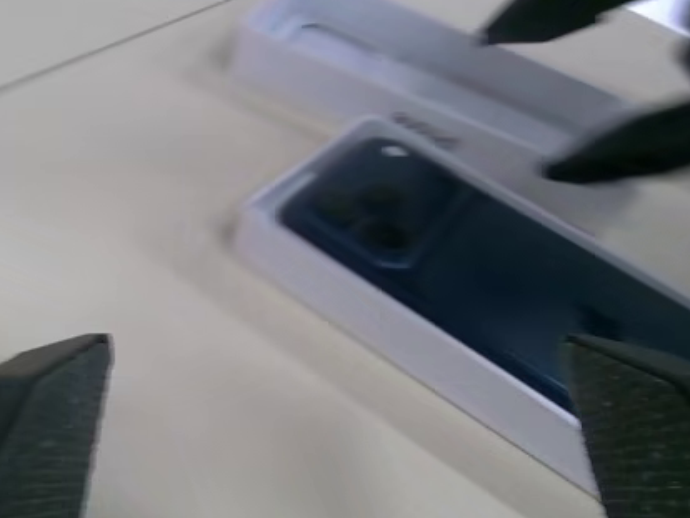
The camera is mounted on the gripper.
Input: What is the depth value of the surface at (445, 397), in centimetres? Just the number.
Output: 19.7
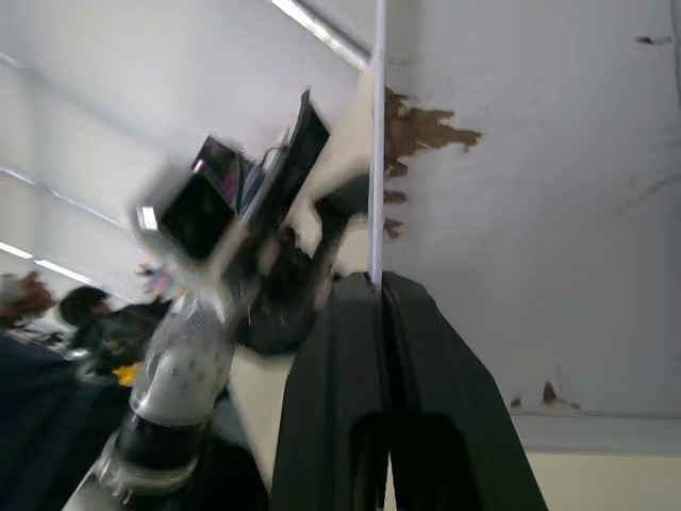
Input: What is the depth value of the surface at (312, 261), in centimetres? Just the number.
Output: 20.8
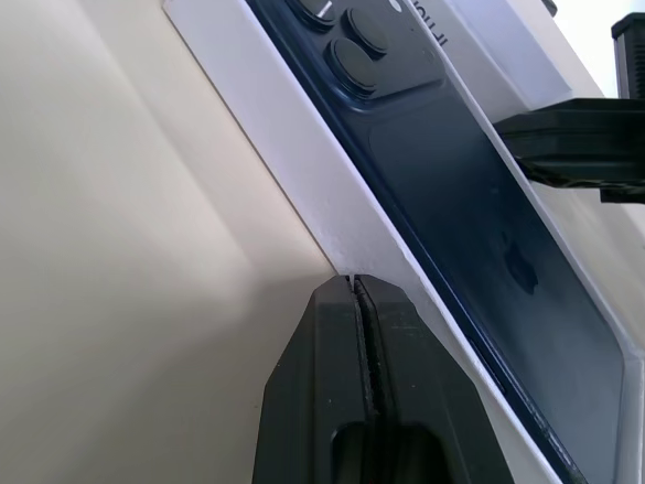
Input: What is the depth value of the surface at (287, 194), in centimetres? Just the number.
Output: 11.0
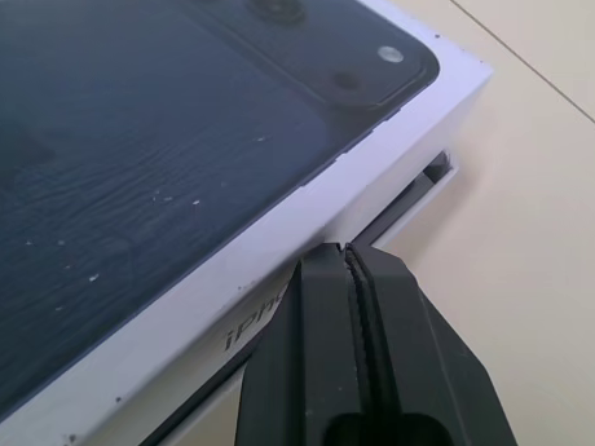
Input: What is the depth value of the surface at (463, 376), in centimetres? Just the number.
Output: 6.4
